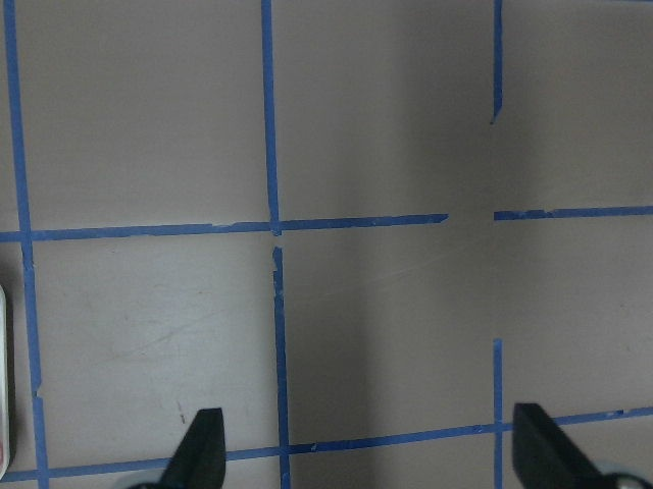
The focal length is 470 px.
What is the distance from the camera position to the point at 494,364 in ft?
1.734

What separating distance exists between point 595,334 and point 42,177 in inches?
24.10

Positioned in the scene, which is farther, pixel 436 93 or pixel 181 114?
pixel 436 93

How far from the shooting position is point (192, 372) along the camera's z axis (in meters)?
0.485

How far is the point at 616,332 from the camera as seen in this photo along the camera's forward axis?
547 millimetres

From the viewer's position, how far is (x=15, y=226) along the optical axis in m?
0.454

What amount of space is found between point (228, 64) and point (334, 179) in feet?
0.508

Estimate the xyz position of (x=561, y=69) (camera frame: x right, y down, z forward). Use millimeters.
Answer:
(254, -193, 516)

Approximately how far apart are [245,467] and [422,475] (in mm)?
196

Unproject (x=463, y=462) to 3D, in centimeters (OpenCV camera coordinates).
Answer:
(15.1, 24.3, 53.2)

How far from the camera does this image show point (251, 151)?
478 mm

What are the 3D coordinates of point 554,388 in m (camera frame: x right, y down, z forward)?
(0.257, 0.163, 0.541)

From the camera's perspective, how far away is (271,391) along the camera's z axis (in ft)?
1.630

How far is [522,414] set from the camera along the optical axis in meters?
0.138

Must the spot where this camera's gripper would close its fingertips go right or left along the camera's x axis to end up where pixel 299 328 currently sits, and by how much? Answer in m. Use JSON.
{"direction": "left", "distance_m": 0.044}

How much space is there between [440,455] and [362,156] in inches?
13.44

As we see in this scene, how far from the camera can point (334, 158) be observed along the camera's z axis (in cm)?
49.0

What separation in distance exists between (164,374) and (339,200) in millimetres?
252

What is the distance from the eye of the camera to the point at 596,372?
547 millimetres

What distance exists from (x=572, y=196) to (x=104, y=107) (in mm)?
501

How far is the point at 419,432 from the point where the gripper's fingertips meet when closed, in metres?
0.400

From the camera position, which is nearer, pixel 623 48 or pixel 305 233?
pixel 305 233

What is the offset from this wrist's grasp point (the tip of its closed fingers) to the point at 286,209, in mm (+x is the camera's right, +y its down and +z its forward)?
(-57, -96, 327)

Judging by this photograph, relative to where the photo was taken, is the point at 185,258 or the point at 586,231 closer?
the point at 185,258

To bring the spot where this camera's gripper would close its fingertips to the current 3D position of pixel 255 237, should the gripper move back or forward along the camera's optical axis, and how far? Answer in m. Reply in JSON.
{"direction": "forward", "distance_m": 0.324}
